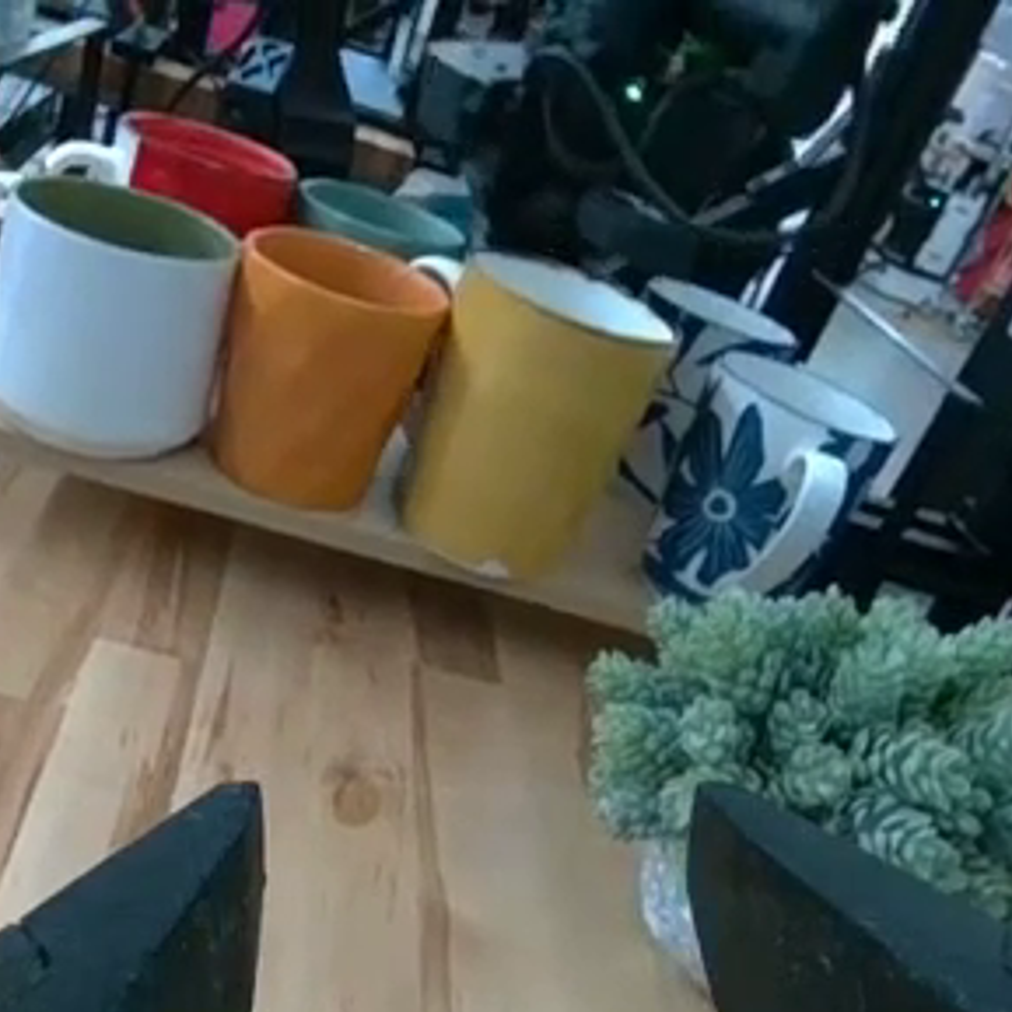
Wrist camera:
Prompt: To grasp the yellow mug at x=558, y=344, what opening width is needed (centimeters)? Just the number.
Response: 9

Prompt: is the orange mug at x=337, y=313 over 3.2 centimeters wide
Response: Yes.

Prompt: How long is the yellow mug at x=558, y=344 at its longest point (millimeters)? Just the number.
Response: 136

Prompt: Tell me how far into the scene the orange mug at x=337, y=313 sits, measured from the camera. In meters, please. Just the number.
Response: 0.44

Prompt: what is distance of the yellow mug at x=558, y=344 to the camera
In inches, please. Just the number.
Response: 18

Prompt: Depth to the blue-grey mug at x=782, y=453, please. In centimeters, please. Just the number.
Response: 47

